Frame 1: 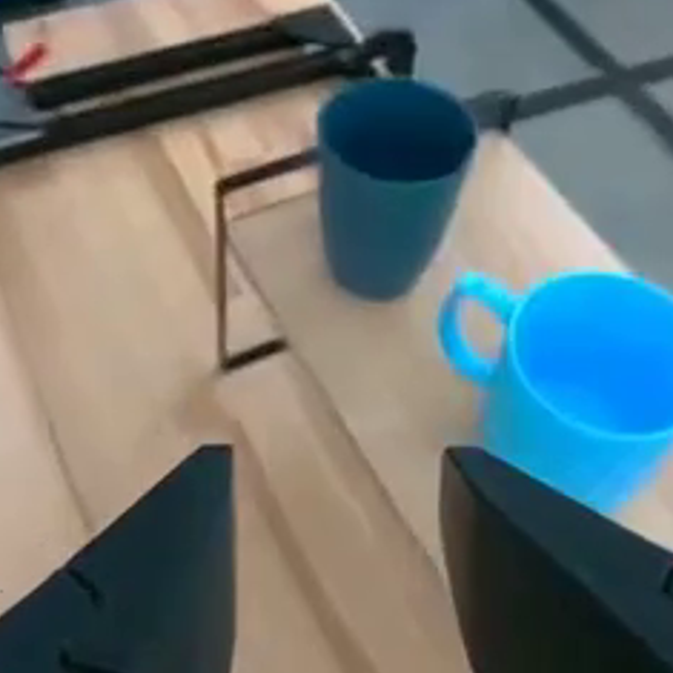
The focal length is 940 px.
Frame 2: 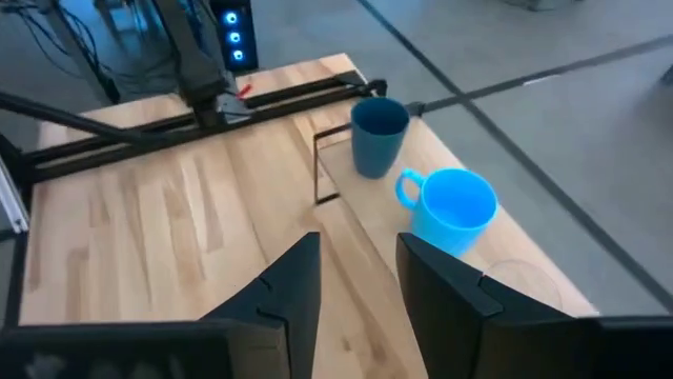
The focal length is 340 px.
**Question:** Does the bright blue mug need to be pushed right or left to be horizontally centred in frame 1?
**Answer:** left

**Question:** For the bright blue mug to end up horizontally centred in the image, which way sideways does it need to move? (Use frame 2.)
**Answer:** left

